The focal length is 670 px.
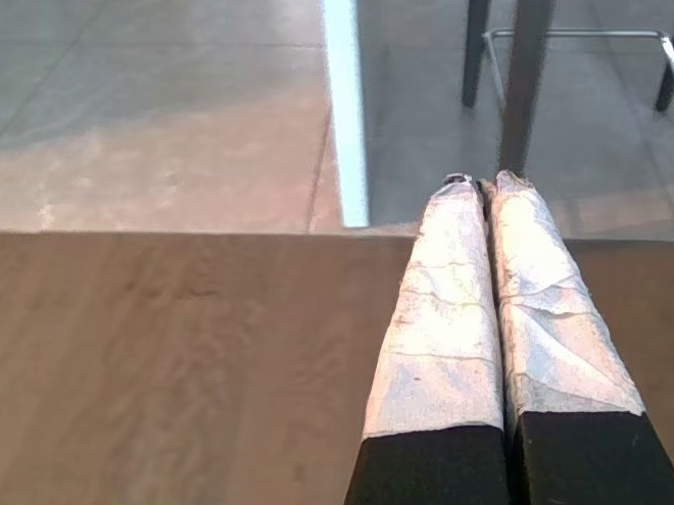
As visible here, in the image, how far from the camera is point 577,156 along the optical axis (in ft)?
3.858

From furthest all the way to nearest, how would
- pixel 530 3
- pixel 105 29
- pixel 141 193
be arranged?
pixel 105 29 → pixel 141 193 → pixel 530 3

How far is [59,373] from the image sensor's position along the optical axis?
937mm

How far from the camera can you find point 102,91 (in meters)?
1.420

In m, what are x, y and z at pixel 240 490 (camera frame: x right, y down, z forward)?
(-0.109, 0.278, 0.798)

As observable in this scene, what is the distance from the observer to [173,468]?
2.709 feet

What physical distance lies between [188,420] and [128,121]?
0.691 m

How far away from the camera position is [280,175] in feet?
3.899

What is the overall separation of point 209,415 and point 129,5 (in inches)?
47.79

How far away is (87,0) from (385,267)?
1192 millimetres

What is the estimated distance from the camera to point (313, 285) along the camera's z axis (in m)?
1.008

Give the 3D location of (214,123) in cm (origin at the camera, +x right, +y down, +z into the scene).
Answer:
(-23.0, -25.0, 131.1)

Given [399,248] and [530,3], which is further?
[399,248]

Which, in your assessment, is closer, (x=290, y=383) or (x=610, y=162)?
(x=290, y=383)

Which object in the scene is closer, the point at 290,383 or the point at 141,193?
the point at 290,383

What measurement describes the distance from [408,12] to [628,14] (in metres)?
0.552

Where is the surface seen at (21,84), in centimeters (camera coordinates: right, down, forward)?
(-64.8, -35.2, 145.5)

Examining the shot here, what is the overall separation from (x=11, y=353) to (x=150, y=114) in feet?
1.844

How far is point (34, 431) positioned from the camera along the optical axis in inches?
34.67

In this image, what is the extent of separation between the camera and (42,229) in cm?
113.2

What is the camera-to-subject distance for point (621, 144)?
3.927 ft

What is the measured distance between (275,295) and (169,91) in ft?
2.032

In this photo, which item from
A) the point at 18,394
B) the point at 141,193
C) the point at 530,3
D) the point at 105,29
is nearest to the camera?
the point at 530,3
